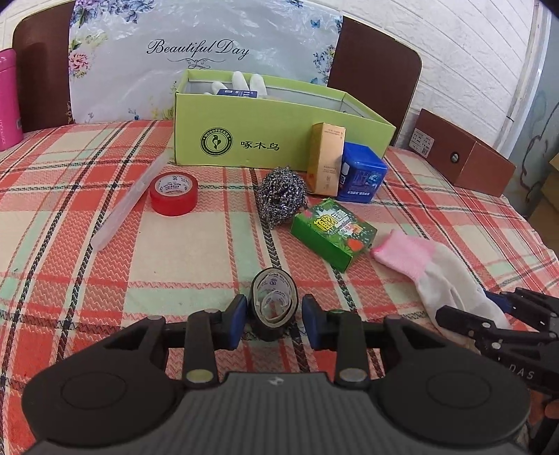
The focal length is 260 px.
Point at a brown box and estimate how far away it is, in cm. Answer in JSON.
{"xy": [466, 161], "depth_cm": 40.4}
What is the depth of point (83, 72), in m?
0.29
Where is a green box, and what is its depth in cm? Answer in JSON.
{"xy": [327, 228], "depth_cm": 22.1}
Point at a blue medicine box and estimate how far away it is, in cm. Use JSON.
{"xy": [363, 171], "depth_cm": 27.3}
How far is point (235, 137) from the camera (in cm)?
27.2
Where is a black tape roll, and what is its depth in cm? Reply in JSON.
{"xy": [268, 329], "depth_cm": 14.3}
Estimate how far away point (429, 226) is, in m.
0.31
